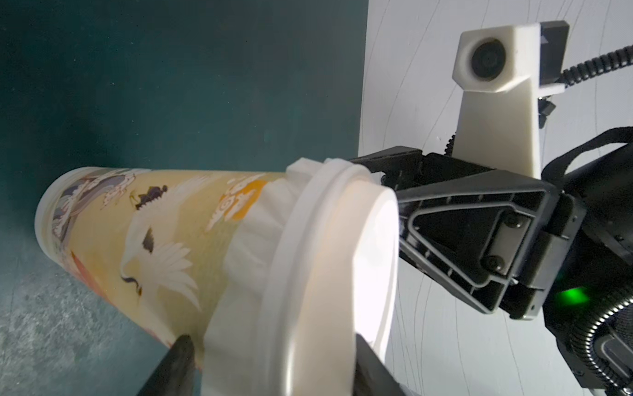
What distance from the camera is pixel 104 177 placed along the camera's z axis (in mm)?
142

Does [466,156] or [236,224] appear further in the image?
[466,156]

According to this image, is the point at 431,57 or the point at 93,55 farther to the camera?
the point at 431,57

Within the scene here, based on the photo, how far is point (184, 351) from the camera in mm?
81

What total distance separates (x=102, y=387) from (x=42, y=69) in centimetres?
19.7

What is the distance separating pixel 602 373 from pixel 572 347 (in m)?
0.02

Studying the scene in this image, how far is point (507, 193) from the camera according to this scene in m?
0.16

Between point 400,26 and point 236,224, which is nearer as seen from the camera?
point 236,224

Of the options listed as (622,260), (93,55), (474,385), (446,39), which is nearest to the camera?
(93,55)

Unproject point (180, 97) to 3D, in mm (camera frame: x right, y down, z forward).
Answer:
(-109, -75, 229)

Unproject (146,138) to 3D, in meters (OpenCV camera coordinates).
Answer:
(-0.124, -0.040, 0.206)

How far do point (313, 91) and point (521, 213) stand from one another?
13.37 inches

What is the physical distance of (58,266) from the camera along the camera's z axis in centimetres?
16.4

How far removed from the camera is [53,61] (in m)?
0.15

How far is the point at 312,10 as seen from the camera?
0.41 meters

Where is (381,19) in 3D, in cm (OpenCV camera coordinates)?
(13.5, -36.2, 68.3)

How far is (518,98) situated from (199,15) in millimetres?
227

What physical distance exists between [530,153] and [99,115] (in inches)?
9.49

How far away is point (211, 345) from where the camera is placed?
0.08 metres

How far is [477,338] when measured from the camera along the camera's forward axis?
69.8 centimetres

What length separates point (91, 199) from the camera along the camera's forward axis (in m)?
0.13

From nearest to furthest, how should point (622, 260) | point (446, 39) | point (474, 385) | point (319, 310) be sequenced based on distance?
point (319, 310)
point (622, 260)
point (446, 39)
point (474, 385)

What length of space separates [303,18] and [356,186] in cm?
37.6
